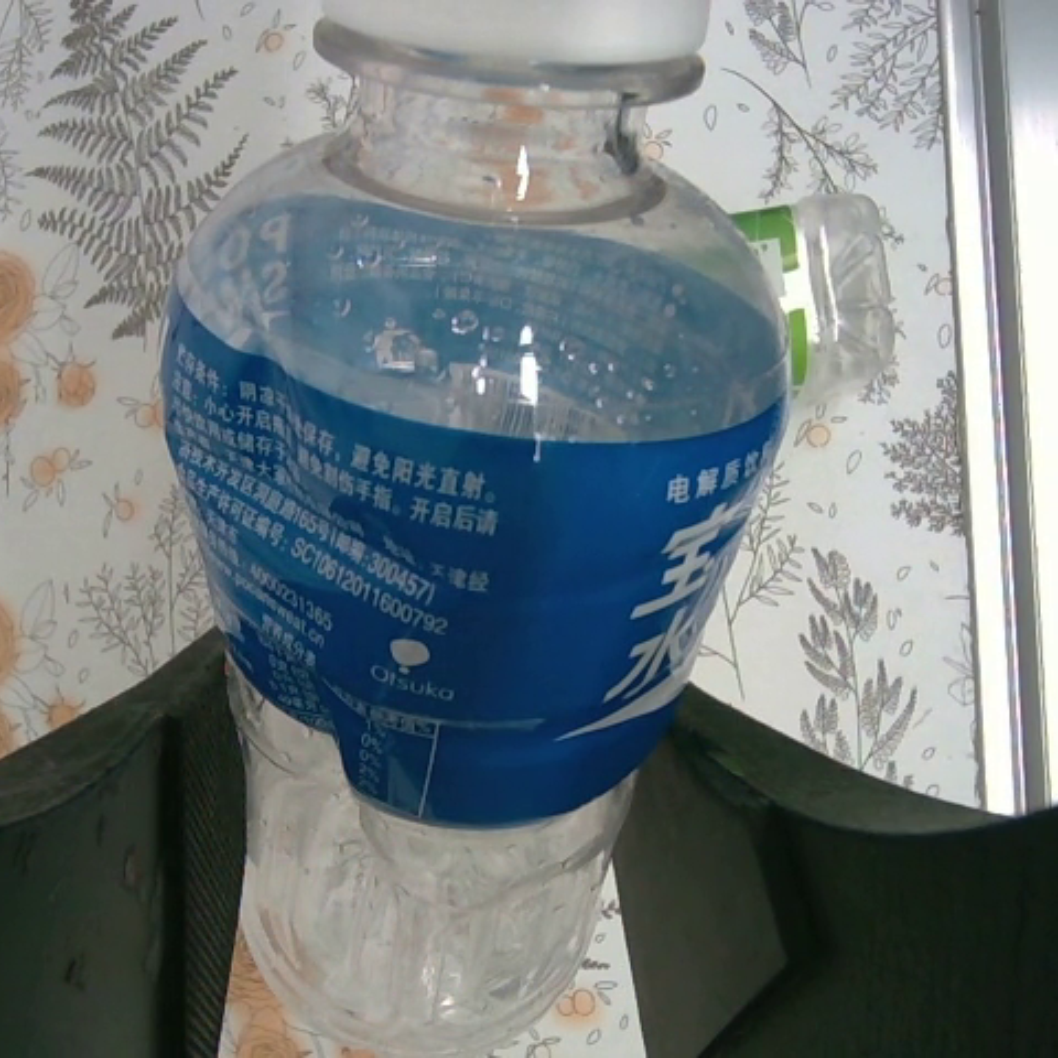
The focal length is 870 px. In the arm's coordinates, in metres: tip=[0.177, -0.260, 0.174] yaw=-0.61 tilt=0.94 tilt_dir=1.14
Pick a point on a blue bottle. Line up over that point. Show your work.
Blue bottle: at (474, 510)
Spot straight below the gripper: (426, 639)
Offset right in the image ~ 0.024 m
Offset up in the image ~ 0.016 m
Image right, in the arm's axes = (cos(yaw), sin(yaw)) = (cos(-0.61), sin(-0.61)) = (0.820, -0.573)
Image up, in the arm's axes = (-sin(yaw), cos(yaw)) = (0.573, 0.820)
Move = offset right * image right + offset up * image up = 0.024 * (0.820, -0.573) + 0.016 * (0.573, 0.820) = (0.029, -0.001) m
Target = tip + move = (0.177, -0.260) + (0.029, -0.001) = (0.206, -0.261) m
Distance to move = sqrt(0.029**2 + (-0.001)**2) = 0.029 m
Lined up to begin with (within 0.02 m)? 0.029 >= 0.02, so no
